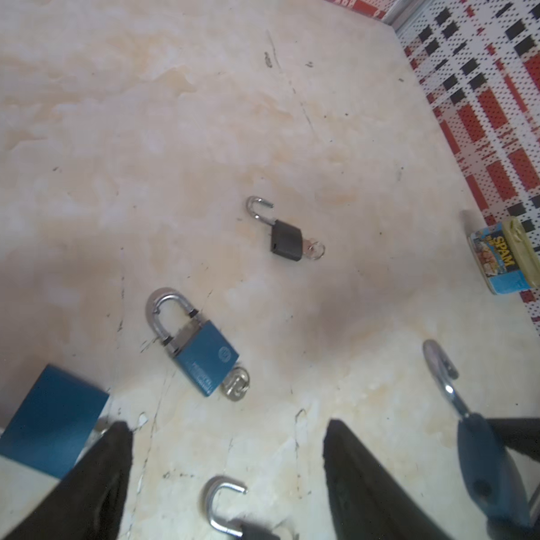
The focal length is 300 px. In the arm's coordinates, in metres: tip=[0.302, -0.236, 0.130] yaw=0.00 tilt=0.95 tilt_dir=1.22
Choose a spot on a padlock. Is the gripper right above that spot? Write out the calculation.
Padlock: at (201, 351)
Where the gripper would land: (143, 424)
Offset right in the picture ~ 0.032 m
Offset up in the picture ~ 0.043 m
Picture right, in the arm's axes = (cos(yaw), sin(yaw)) = (cos(0.00), sin(0.00)) = (1.000, 0.000)
Picture up, in the arm's axes = (-sin(yaw), cos(yaw)) = (0.000, 1.000)
Move = offset right * picture right + offset up * picture up = 0.032 * (1.000, 0.000) + 0.043 * (0.000, 1.000) = (0.032, 0.043) m
New position = tip + move = (0.302, -0.236) + (0.032, 0.043) = (0.334, -0.193) m
Length of the move = sqrt(0.032**2 + 0.043**2) = 0.054 m
Lined up (within 0.02 m)? 0.054 >= 0.02, so no
